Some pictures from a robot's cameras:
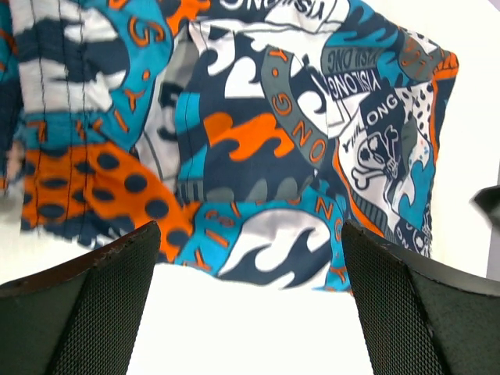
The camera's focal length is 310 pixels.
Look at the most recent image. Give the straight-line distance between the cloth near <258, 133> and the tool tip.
10.4 centimetres

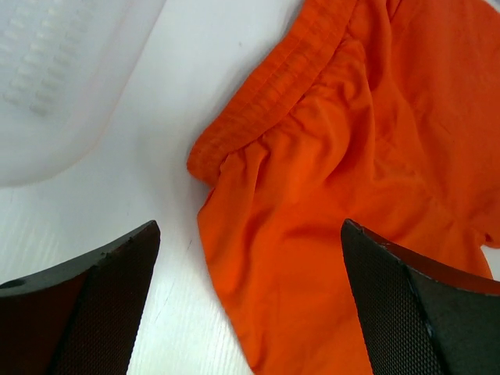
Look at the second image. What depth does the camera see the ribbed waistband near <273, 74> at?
25.0 centimetres

